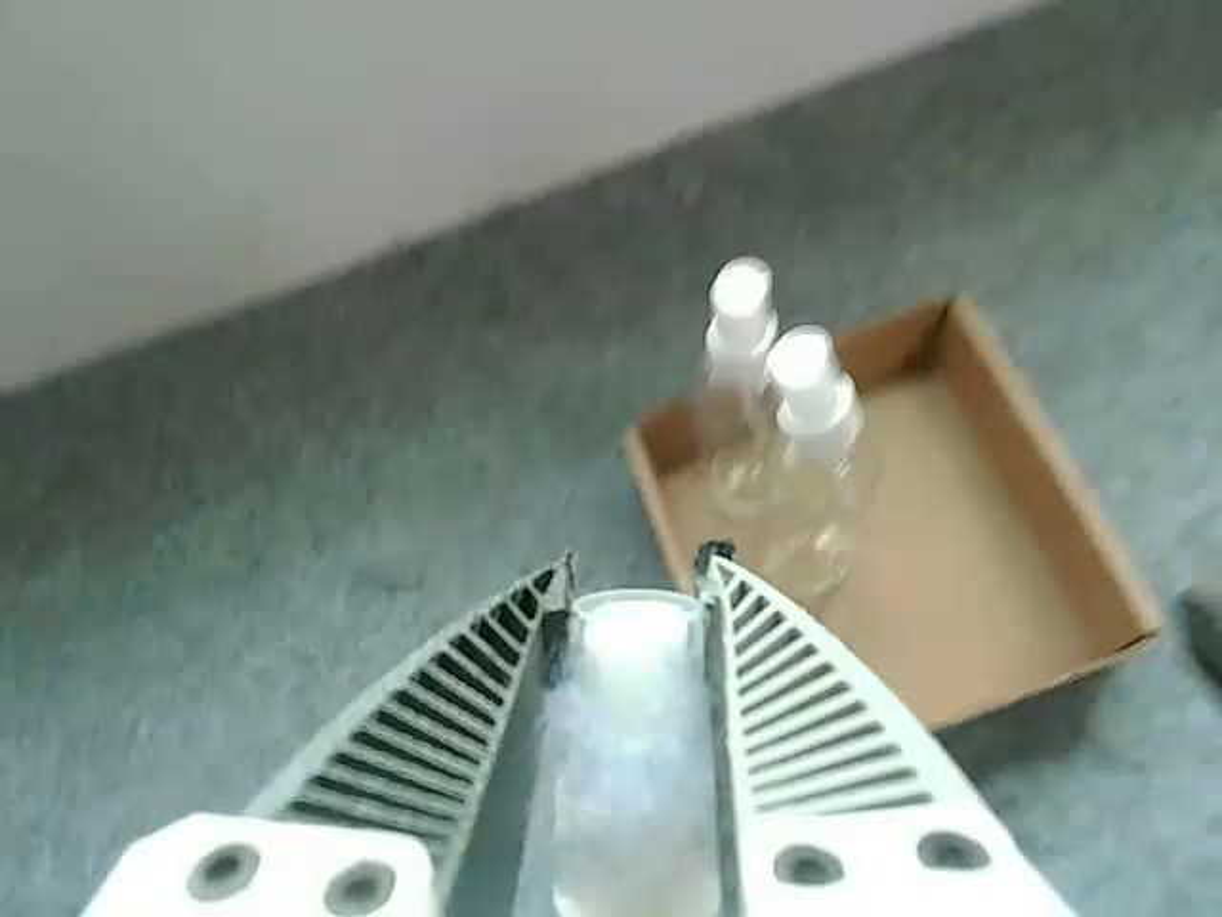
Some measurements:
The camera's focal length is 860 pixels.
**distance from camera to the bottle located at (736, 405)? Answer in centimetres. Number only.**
31

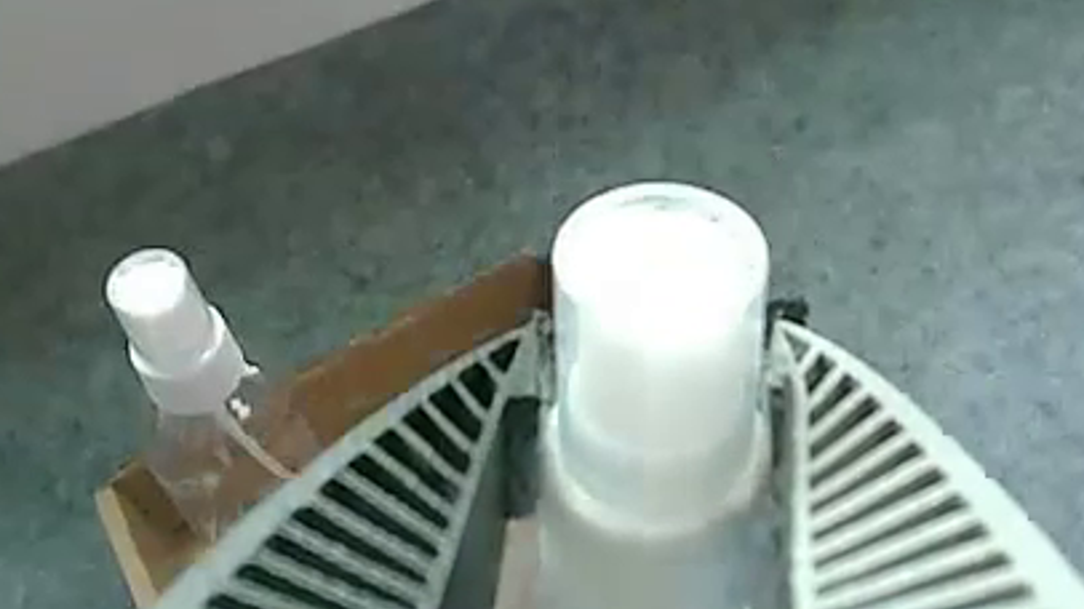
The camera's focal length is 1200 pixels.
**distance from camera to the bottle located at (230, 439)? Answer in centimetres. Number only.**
30

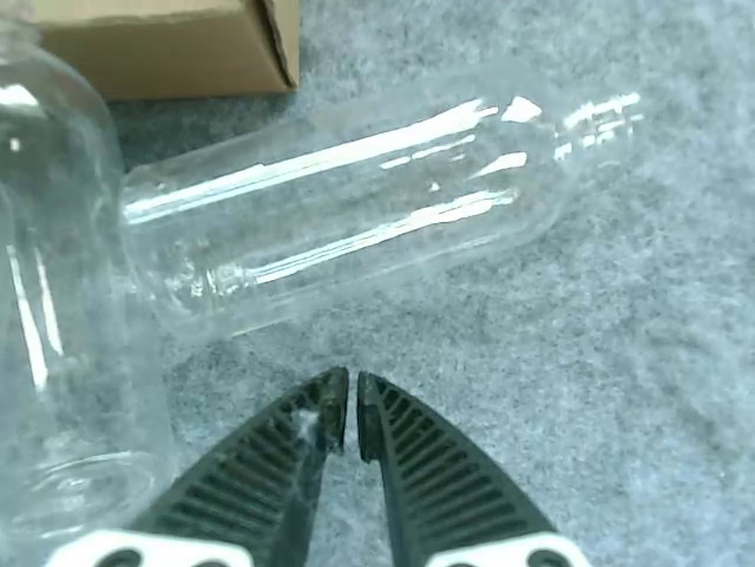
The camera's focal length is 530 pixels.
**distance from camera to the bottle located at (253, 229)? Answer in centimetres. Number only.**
14

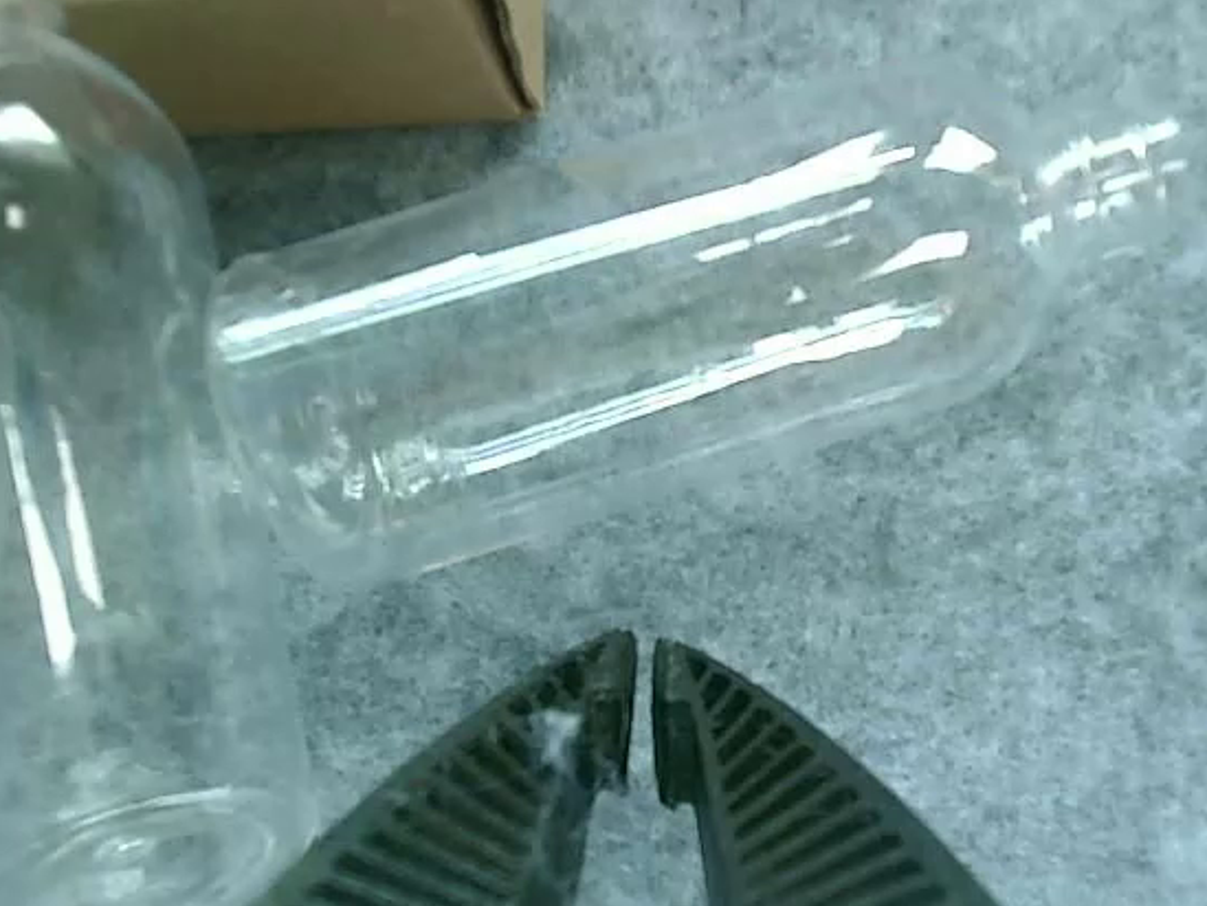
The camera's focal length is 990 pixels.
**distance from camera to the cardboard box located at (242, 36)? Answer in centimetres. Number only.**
12

